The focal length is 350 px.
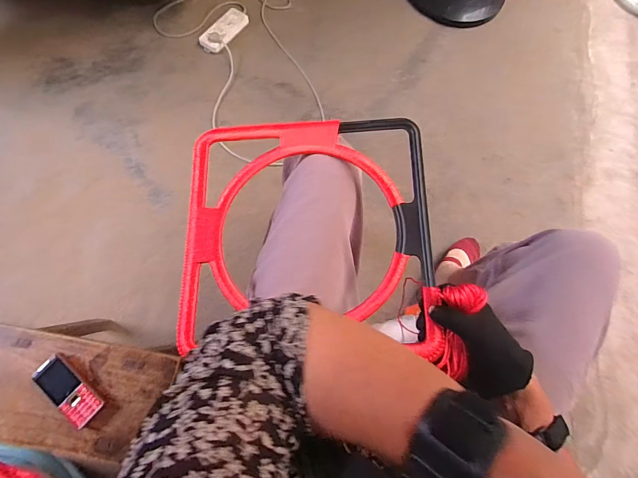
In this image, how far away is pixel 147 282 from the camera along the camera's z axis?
99.1cm

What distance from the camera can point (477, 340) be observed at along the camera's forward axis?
42.7 centimetres

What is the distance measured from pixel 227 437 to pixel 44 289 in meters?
1.11

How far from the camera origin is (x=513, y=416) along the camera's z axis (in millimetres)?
403

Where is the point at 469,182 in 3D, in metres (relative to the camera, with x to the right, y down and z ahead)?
(0.458, -0.172, 1.068)

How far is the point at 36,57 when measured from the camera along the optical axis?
131.4 centimetres

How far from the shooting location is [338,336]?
226 millimetres

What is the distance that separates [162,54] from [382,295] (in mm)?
1292

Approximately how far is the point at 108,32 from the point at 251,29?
63.0 cm

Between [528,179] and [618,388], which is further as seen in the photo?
[528,179]

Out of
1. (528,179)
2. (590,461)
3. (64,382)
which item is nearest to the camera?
(64,382)

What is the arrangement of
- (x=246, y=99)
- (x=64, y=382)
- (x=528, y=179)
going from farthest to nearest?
(x=246, y=99) → (x=528, y=179) → (x=64, y=382)

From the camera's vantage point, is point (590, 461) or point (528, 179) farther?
point (528, 179)

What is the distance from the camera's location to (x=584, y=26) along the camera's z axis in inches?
48.76

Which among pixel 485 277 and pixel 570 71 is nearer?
pixel 485 277

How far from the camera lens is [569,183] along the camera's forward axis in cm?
107.4

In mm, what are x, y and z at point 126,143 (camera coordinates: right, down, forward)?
(-632, -313, 1151)

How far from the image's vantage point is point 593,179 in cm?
105.4

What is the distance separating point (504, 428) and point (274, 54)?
1294 millimetres

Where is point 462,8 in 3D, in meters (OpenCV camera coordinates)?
(0.561, -0.905, 1.371)

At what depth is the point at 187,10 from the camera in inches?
52.91

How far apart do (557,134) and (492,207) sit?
34.0cm

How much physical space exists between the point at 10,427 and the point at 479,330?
768 millimetres
